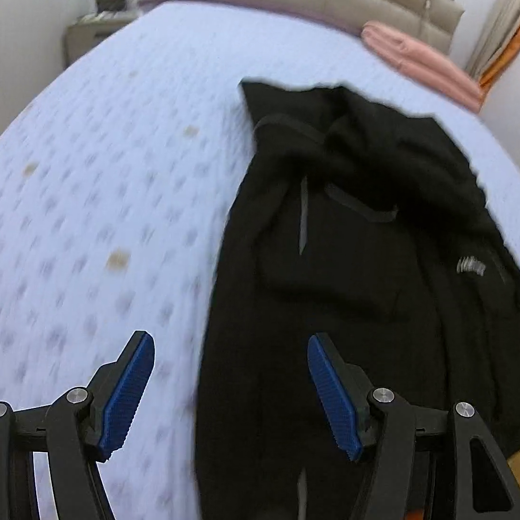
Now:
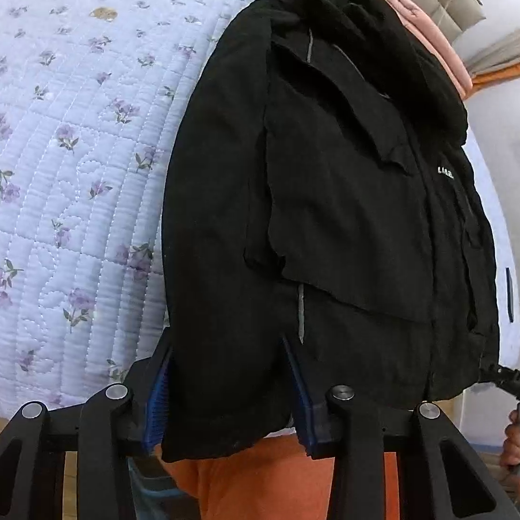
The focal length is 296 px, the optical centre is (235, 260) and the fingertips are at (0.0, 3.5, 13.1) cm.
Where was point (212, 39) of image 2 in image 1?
[213, 260]
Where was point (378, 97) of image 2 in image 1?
[379, 231]
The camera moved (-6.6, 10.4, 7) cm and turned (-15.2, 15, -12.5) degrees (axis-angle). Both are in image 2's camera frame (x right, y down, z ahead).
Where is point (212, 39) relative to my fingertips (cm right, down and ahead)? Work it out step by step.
Match in image 1: (213, 260)
Lens distortion: too large to triangulate
Estimated depth ≈ 18.9 cm
Right of the camera ≈ -1.9 cm
Down from the camera ≈ -17.7 cm
Offset = (right, down, depth) - fingertips = (-1.9, -17.7, 18.9) - (0.0, 3.5, 13.1) = (-1.9, -21.2, 5.8) cm
Would closing now pinch that exact spot? no
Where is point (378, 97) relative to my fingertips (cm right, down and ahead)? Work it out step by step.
Match in image 1: (379, 231)
Lens distortion: too large to triangulate
Estimated depth ≈ 23.5 cm
Right of the camera ≈ 14.1 cm
Down from the camera ≈ -16.1 cm
Offset = (right, down, depth) - fingertips = (14.1, -16.1, 23.5) - (0.0, 3.5, 13.1) = (14.1, -19.6, 10.4) cm
Would closing now pinch that exact spot? no
